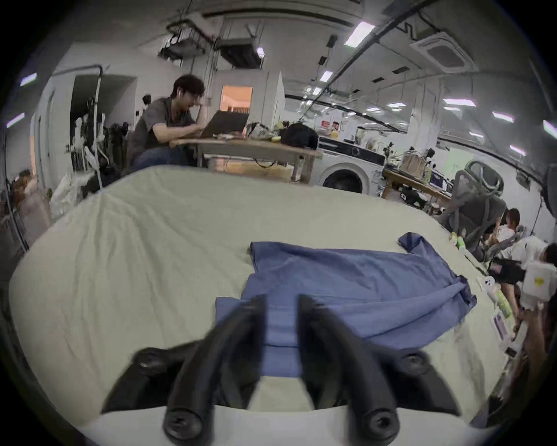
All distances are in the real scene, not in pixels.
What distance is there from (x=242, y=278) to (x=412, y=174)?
1.612 metres

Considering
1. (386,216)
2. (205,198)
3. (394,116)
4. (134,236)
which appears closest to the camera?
(134,236)

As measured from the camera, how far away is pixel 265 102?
469.0 centimetres

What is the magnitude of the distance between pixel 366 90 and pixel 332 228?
8692 millimetres

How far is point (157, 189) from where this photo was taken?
52.5 centimetres

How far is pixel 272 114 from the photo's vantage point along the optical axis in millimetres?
4949

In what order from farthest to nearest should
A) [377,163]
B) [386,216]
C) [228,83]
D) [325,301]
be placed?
[228,83]
[377,163]
[386,216]
[325,301]

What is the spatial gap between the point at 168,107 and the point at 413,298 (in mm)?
1582

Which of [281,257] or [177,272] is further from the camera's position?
[281,257]

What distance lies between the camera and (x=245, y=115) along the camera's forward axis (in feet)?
3.892

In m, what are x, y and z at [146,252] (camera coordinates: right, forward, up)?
(-0.278, 0.271, -0.061)

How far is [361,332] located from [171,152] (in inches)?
51.38

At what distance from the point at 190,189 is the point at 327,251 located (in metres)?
0.536

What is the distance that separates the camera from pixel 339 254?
34.8cm

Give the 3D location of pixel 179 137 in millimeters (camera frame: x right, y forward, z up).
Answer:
(-631, 837, 546)

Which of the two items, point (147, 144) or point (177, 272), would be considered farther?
point (147, 144)

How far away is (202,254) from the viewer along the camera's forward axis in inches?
12.16

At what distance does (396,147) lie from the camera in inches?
203.91

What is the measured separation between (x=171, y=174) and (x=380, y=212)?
3.419 ft

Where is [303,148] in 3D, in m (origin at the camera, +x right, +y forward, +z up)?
(0.161, 1.013, 0.497)

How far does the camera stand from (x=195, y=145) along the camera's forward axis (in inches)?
42.74

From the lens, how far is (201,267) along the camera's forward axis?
0.280 m

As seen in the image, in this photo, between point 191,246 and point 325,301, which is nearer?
point 325,301
